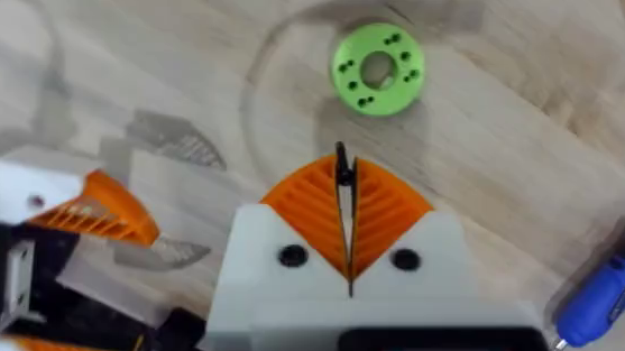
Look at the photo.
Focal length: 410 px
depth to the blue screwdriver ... 446mm.
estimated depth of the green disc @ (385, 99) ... 399mm.
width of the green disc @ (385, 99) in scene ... 88mm.
